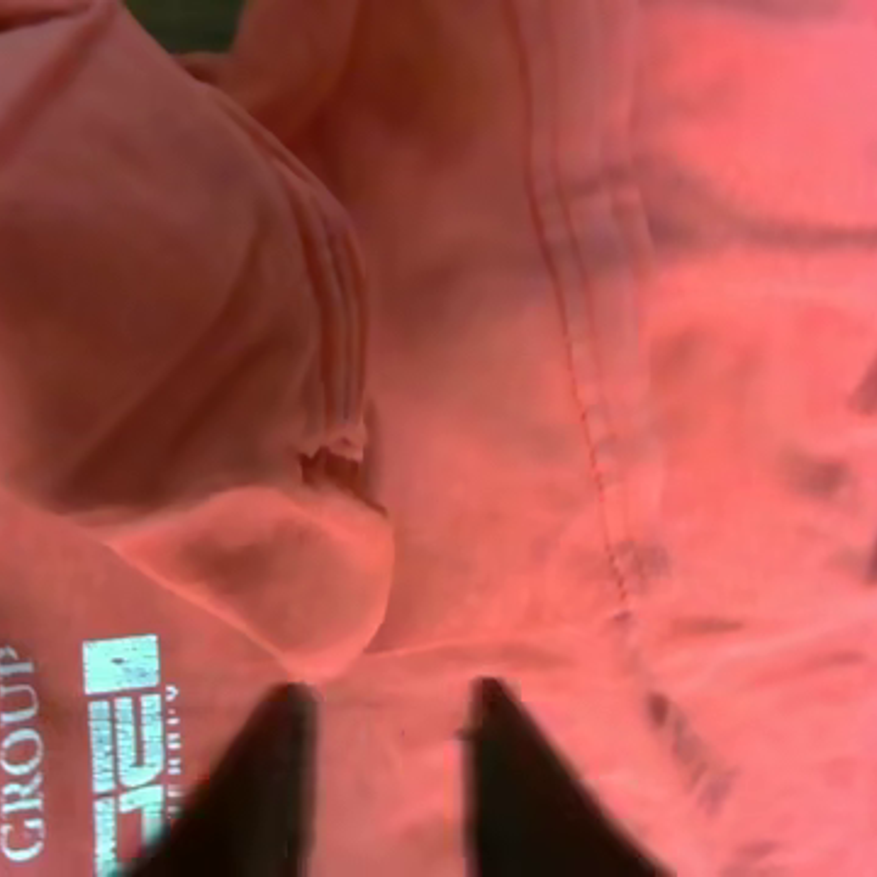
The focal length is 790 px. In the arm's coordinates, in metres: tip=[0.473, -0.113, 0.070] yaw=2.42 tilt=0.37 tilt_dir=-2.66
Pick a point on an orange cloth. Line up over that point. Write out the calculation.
Orange cloth: at (736, 378)
Going straight down, the gripper lands at: (321, 559)
Gap right in the picture ≈ 0.092 m
Gap up in the picture ≈ 0.038 m
Picture right, in the arm's axes = (cos(yaw), sin(yaw)) = (cos(2.42), sin(2.42)) = (-0.751, 0.661)
Picture up, in the arm's axes = (-sin(yaw), cos(yaw)) = (-0.661, -0.751)
Move = gap right × picture right + gap up × picture up = 0.092 × (-0.751, 0.661) + 0.038 × (-0.661, -0.751) = (-0.094, 0.032) m
New position = tip + move = (0.473, -0.113) + (-0.094, 0.032) = (0.379, -0.081) m
Length of the move = √((-0.094)² + 0.032²) = 0.099 m
Lined up to begin with (within 0.02 m)? 0.099 ≥ 0.02, so no
